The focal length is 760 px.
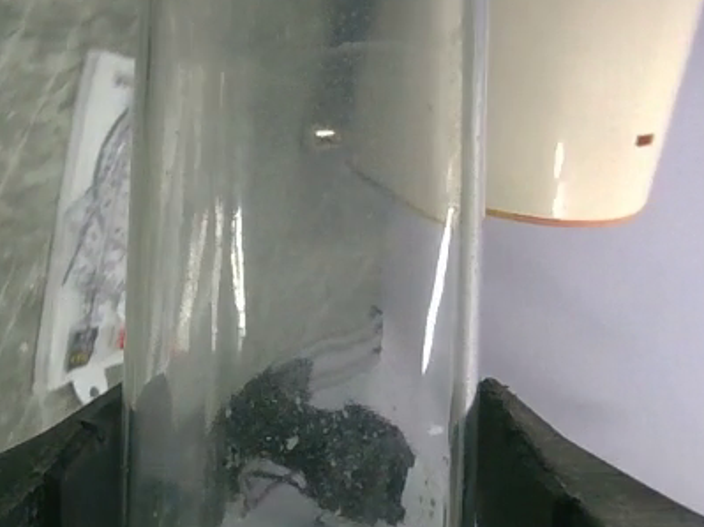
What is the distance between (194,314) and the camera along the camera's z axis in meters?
0.12

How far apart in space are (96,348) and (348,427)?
0.35 metres

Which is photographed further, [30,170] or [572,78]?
[572,78]

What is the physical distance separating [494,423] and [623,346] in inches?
30.56

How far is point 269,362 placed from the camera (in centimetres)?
11.5

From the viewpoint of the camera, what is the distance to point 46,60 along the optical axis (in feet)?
1.11

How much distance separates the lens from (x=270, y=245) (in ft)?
0.38

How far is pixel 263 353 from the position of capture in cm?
11.5

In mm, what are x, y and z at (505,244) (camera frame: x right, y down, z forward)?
(174, -21, 869)

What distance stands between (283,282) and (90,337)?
336 millimetres

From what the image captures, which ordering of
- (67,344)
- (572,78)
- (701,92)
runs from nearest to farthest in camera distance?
(67,344) → (572,78) → (701,92)

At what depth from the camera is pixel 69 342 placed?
406 millimetres

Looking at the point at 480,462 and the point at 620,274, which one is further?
the point at 620,274

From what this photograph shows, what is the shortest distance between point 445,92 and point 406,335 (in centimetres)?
3.9

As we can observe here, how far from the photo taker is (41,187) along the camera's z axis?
357 millimetres

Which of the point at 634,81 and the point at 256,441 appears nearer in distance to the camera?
the point at 256,441

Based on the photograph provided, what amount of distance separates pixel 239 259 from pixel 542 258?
2.536 ft

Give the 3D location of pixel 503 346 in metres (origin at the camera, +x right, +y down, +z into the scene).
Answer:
(0.177, 0.097, 0.886)

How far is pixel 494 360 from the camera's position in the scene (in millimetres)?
892

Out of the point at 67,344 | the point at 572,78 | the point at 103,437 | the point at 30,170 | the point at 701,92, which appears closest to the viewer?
the point at 103,437

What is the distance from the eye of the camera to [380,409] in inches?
4.55

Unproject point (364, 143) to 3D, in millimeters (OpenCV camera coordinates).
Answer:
(2, -18, 118)
